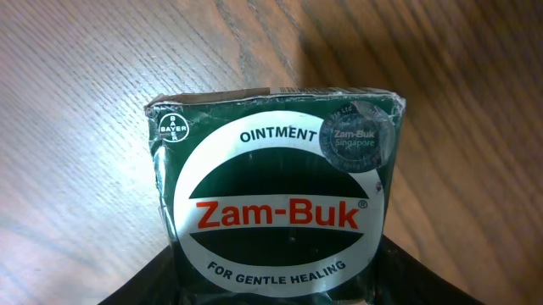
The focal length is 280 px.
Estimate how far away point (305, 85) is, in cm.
15.3
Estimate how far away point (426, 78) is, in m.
0.148
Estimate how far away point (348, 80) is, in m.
0.151
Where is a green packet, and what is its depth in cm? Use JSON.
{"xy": [274, 157], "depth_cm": 6.5}
